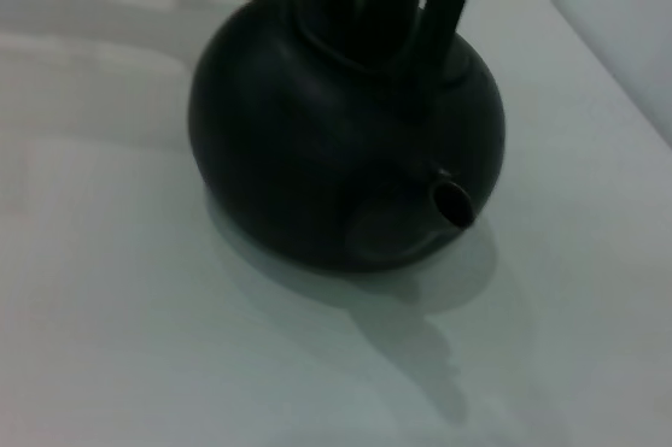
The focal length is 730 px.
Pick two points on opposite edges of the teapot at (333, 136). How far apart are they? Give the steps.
Physical size ≈ 12.0 cm
Opposite edges: (190, 136), (504, 136)
Size in pixels = 504 - 190 = 314 px
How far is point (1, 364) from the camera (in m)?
0.238
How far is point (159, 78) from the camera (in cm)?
37.7
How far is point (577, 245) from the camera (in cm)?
37.1
